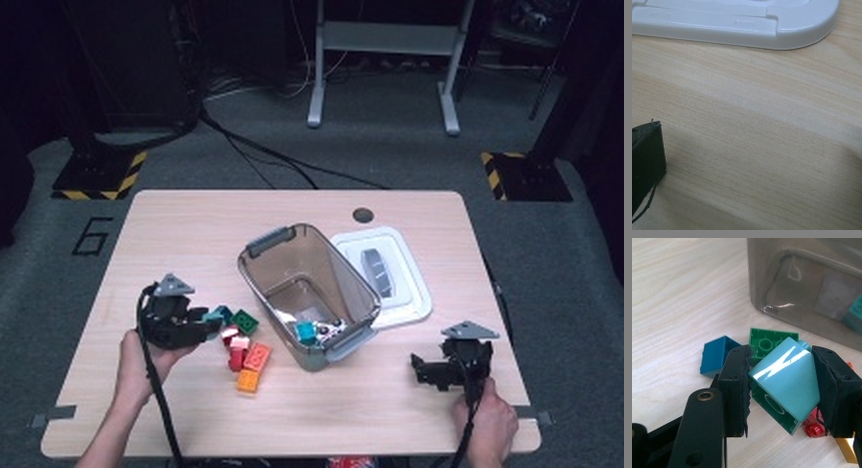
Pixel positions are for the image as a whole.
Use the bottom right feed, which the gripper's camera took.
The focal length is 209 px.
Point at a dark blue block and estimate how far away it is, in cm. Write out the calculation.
Pixel: (716, 354)
Edges: (700, 373), (728, 337)
Size in the image = √((728 − 700)² + (373 − 337)²) = 46 px
Actual size ≈ 4.2 cm
Distance = focal length × actual size / size in the image = 209 × 4.2 / 46 = 19.1 cm
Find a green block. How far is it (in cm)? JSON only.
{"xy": [766, 339], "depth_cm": 20.2}
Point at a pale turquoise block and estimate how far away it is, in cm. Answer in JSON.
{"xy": [785, 382], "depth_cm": 9.6}
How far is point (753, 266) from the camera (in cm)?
18.0
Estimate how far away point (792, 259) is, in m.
0.155
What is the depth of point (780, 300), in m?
0.206
